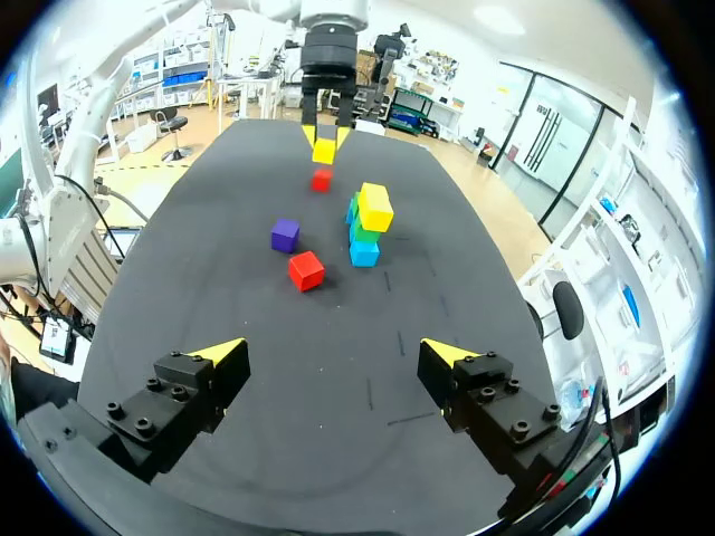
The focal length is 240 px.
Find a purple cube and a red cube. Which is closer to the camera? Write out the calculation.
Purple cube: at (284, 235), depth ≈ 28.8 cm
Red cube: at (306, 270), depth ≈ 26.1 cm
Comparison: 26.1 < 28.8
Closer: red cube
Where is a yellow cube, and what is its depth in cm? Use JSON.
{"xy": [373, 201], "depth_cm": 27.2}
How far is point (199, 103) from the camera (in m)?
3.17
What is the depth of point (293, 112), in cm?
328.8
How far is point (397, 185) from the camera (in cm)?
50.4
